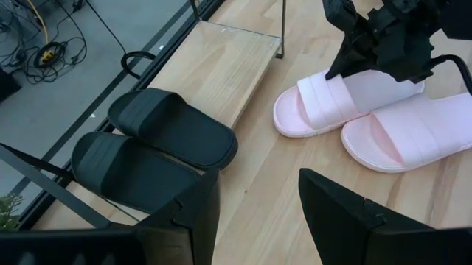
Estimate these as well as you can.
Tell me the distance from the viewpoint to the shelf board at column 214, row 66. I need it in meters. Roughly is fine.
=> 0.46 m or so.
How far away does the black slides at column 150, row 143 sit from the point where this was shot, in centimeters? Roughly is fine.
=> The black slides at column 150, row 143 sits about 36 cm away.
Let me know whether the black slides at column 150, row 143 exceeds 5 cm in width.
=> yes
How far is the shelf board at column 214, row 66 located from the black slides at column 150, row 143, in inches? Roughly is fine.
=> It's about 8 in.
